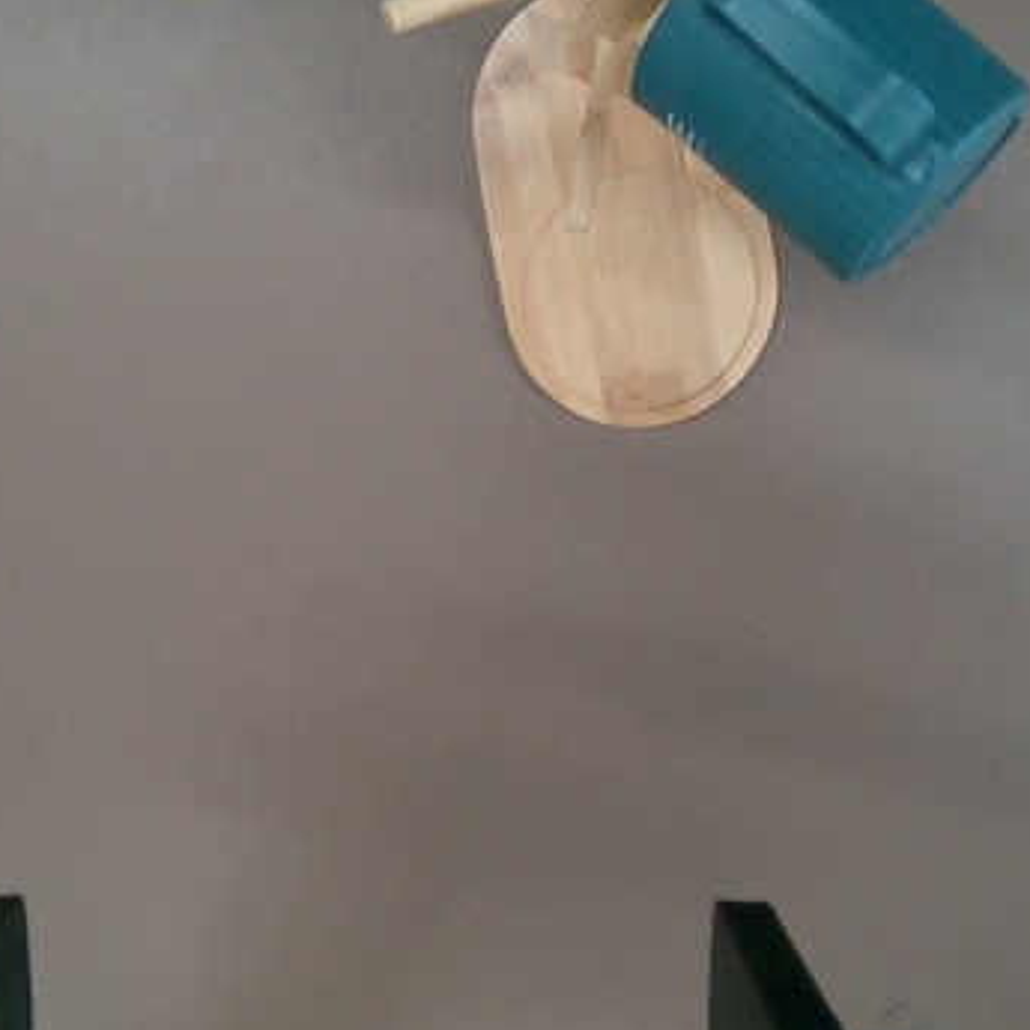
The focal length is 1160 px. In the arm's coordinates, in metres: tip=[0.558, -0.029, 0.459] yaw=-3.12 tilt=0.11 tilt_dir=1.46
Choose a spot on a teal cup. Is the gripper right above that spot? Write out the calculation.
Teal cup: at (834, 94)
Going straight down, the gripper lands at: (435, 479)
Offset right in the image ~ 0.122 m
Offset up in the image ~ 0.149 m
Image right, in the arm's axes = (cos(yaw), sin(yaw)) = (cos(-3.12), sin(-3.12)) = (-1.000, -0.022)
Image up, in the arm's axes = (-sin(yaw), cos(yaw)) = (0.022, -1.000)
Move = offset right * image right + offset up * image up = 0.122 * (-1.000, -0.022) + 0.149 * (0.022, -1.000) = (-0.119, -0.152) m
Goal = tip + move = (0.558, -0.029) + (-0.119, -0.152) = (0.439, -0.181) m
Length of the move = sqrt((-0.119)**2 + (-0.152)**2) = 0.193 m
Lined up (within 0.02 m)? 0.193 >= 0.02, so no
